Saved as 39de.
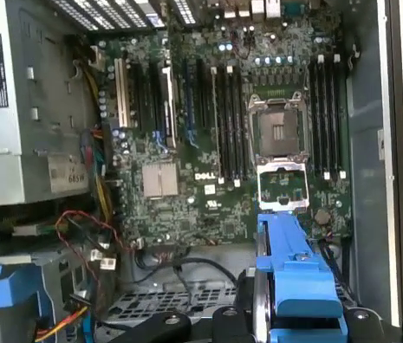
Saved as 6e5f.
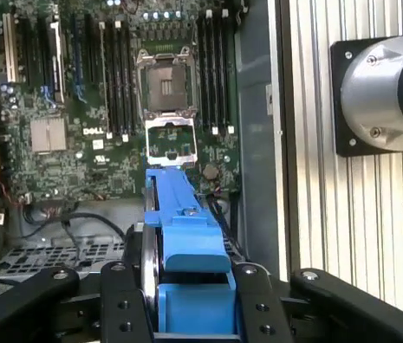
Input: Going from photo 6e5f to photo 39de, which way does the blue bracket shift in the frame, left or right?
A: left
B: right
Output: B
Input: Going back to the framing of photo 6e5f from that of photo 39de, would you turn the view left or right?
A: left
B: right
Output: B
